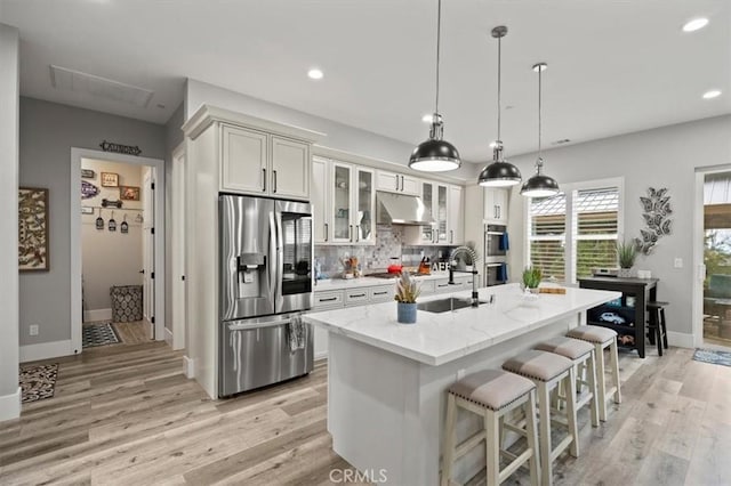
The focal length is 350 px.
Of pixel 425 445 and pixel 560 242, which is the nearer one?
pixel 425 445

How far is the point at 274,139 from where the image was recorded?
11.0 ft

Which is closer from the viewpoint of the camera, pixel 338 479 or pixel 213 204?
pixel 338 479

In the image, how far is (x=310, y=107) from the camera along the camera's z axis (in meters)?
4.18

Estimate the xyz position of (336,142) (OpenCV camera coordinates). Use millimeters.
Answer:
(-389, -1350, 4695)

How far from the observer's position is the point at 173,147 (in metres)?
4.43

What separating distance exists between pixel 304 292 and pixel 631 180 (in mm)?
4822

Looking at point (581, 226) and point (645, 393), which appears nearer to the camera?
point (645, 393)

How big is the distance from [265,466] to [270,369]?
114 centimetres

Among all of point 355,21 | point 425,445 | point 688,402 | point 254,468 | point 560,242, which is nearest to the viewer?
point 425,445

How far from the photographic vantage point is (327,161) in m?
4.40

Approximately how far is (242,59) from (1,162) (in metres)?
1.97

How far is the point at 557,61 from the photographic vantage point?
3.08m

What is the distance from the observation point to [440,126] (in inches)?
91.4

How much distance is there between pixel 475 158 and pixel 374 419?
5.57m

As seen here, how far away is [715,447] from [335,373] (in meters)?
2.59

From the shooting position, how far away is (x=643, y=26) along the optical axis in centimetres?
259

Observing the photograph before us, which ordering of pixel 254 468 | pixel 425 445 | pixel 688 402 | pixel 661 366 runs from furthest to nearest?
1. pixel 661 366
2. pixel 688 402
3. pixel 254 468
4. pixel 425 445

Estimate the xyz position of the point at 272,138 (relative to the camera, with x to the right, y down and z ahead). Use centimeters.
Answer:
(-88, -99, 333)

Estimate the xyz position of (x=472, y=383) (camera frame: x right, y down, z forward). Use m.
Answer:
(0.55, 0.73, 1.83)

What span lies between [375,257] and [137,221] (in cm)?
464

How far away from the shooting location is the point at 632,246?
4.91 m

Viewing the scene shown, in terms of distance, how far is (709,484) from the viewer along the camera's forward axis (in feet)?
6.58
